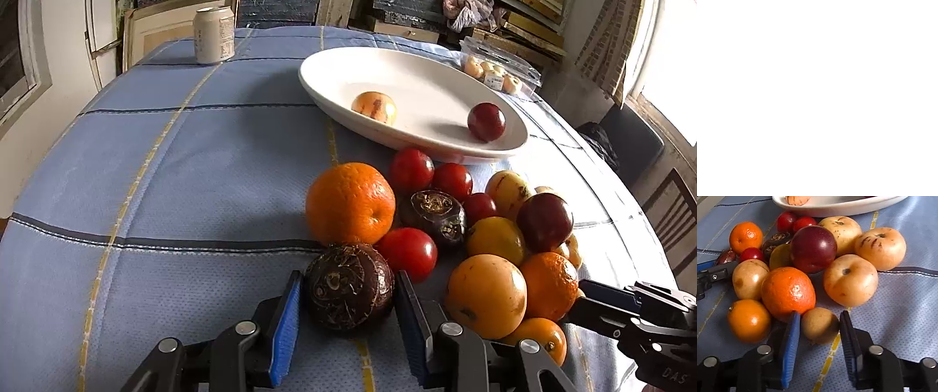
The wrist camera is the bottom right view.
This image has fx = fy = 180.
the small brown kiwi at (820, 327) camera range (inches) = 5
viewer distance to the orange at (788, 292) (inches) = 5
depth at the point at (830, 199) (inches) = 10
